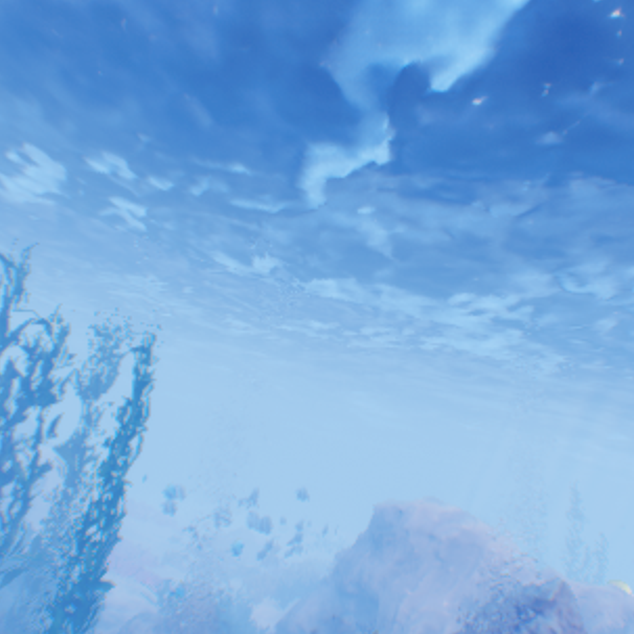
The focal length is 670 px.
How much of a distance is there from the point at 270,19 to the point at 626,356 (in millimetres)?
20760

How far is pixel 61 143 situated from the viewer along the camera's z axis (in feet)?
62.3

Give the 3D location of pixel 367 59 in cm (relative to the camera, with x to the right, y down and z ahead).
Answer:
(94, -456, 1170)

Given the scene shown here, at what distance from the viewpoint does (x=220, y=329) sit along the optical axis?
137ft

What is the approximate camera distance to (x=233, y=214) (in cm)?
2114

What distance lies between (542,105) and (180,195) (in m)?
12.1

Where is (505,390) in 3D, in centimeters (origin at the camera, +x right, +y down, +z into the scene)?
(1133, 430, 3902)

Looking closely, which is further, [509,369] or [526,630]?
[509,369]

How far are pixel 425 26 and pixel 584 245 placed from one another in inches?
344

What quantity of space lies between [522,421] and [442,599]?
109ft

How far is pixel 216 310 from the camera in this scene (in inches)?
1430

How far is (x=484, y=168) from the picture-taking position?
47.0 ft

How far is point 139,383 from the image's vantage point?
12.7m

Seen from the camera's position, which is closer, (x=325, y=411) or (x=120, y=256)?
(x=120, y=256)

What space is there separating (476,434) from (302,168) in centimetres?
5350

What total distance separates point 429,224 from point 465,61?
287 inches

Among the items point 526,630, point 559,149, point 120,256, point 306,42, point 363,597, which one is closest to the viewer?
point 526,630

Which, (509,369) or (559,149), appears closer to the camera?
(559,149)

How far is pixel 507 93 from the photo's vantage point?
11.5m

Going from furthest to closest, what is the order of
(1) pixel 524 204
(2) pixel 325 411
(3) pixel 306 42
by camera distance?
(2) pixel 325 411 > (1) pixel 524 204 > (3) pixel 306 42

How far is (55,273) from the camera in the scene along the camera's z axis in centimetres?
3671

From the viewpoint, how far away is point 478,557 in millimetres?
19656

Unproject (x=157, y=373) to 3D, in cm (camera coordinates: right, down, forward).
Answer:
(-1805, 644, 7975)
